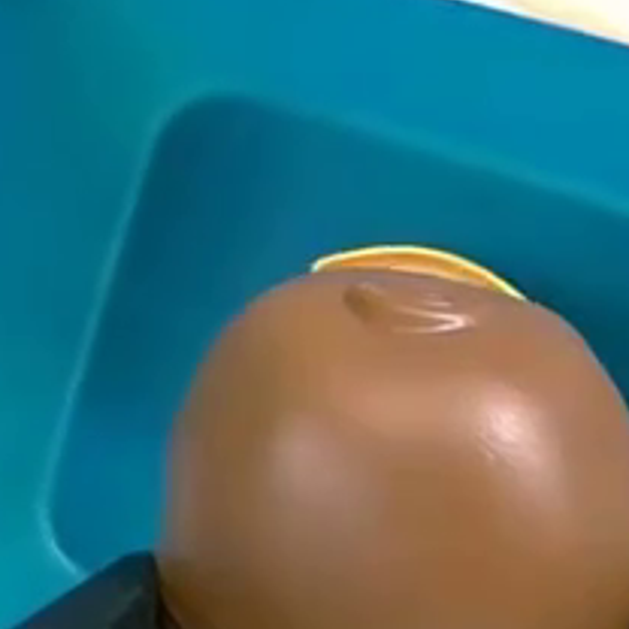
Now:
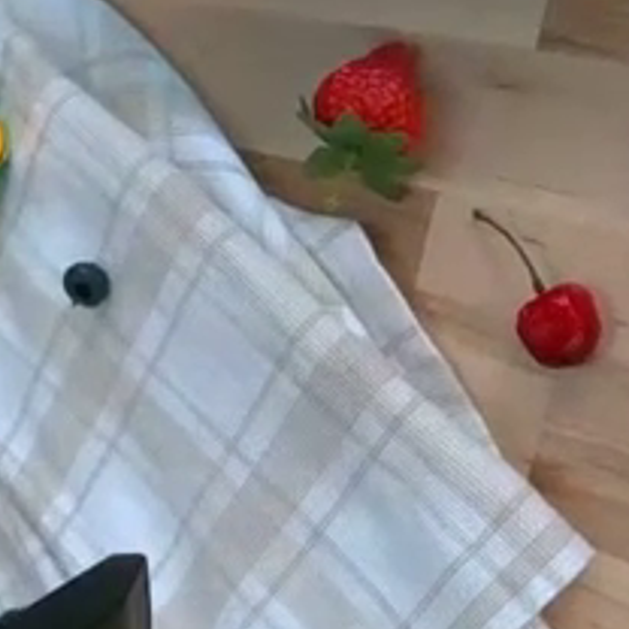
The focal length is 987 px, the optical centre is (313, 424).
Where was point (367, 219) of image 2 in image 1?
out of view
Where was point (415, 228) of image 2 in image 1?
out of view
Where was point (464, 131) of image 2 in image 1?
out of view
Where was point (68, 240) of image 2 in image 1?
out of view
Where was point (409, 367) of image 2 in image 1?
out of view
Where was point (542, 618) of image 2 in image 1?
out of view
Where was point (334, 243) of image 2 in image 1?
out of view
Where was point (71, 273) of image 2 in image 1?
out of view
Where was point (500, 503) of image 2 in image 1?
out of view
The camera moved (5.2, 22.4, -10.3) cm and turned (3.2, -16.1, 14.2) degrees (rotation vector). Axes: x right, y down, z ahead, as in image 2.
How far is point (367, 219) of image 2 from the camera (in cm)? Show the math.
In image 1: out of view, so can't triangulate
Depth by eye ≈ 30.7 cm
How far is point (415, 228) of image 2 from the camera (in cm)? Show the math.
In image 1: out of view, so can't triangulate
Depth by eye ≈ 30.0 cm
